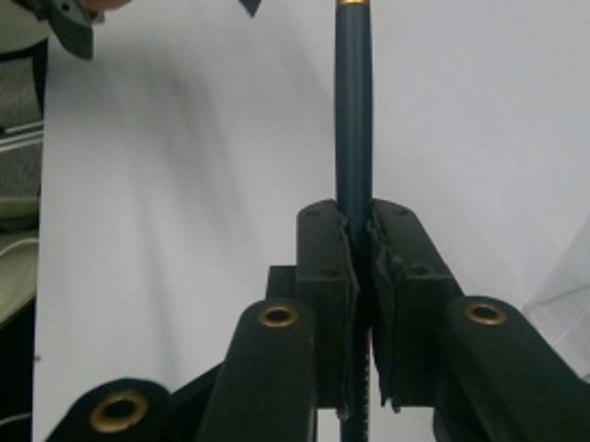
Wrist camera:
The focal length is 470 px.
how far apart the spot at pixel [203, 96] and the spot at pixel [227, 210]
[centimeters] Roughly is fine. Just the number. 11
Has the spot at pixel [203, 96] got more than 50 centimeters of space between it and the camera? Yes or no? No
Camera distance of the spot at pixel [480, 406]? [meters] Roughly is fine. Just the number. 0.06
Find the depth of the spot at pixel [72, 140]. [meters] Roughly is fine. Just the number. 0.32
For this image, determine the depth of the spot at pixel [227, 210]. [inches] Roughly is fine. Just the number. 11
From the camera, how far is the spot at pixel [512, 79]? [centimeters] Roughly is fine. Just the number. 34
